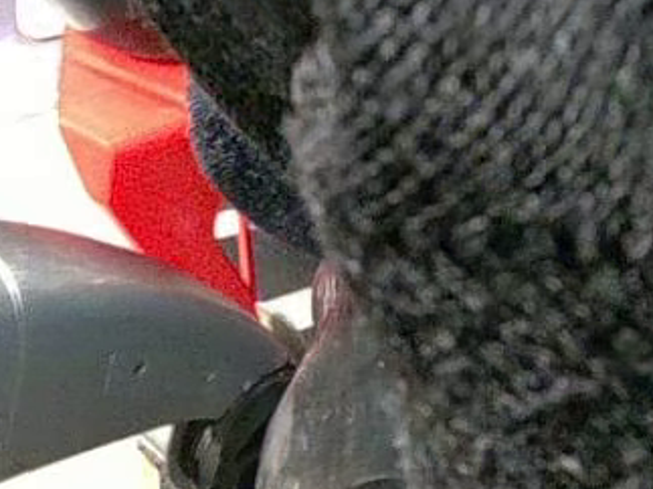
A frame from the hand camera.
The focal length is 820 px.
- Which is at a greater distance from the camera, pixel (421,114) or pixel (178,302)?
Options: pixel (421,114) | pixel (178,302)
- pixel (178,302)
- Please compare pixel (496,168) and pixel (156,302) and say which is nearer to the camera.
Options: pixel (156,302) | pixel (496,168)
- pixel (496,168)
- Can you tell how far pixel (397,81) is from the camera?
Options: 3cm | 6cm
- 6cm
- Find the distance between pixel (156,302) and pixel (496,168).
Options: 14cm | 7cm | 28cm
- 28cm
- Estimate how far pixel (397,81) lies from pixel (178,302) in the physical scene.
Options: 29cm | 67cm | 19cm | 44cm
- 29cm
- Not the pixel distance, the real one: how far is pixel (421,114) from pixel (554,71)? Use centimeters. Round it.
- 1cm
